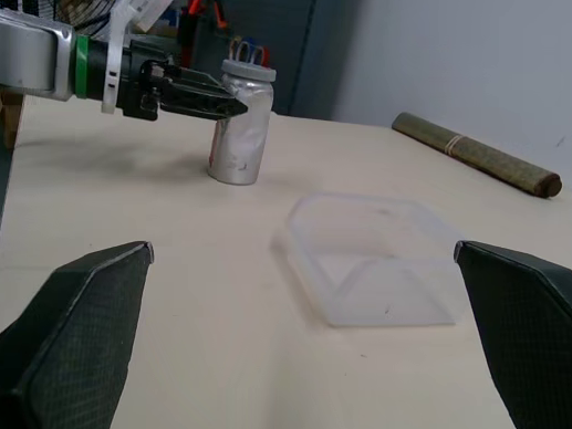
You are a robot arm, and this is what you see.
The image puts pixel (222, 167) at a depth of 41.9 centimetres.
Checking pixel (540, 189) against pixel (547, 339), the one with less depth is pixel (547, 339).
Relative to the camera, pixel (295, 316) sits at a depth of 24.8 centimetres.
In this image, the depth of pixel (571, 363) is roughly 6.4 centimetres.
